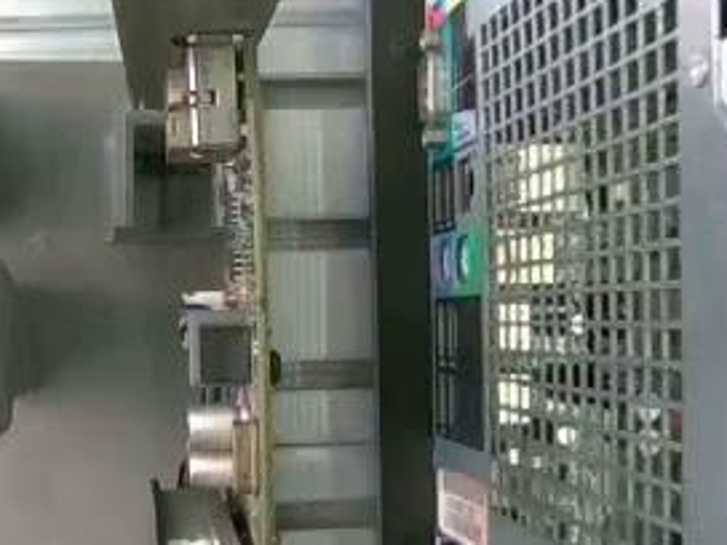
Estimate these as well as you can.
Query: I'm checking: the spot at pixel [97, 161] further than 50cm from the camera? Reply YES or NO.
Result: NO
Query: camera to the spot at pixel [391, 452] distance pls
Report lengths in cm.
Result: 28.4cm
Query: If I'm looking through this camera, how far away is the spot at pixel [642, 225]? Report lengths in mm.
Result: 175mm
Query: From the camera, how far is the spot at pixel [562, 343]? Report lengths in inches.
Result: 8.1in
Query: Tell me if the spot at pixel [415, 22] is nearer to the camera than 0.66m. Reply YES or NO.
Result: YES
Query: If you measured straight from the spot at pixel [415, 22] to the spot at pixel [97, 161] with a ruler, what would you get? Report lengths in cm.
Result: 9.1cm
